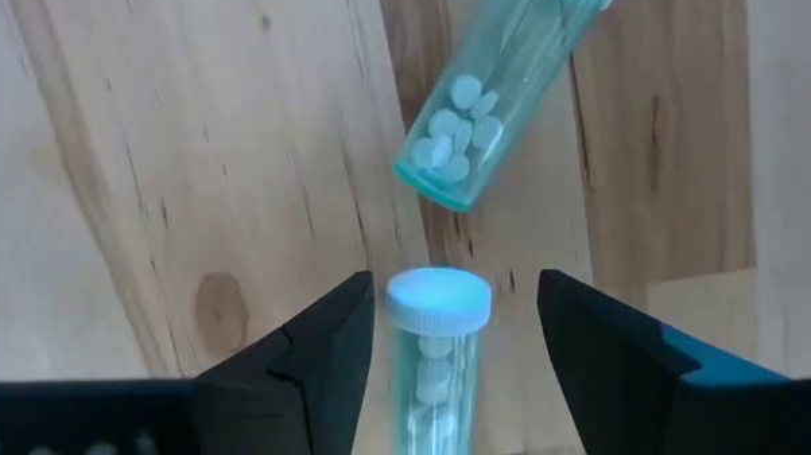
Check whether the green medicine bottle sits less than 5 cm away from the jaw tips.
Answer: Yes.
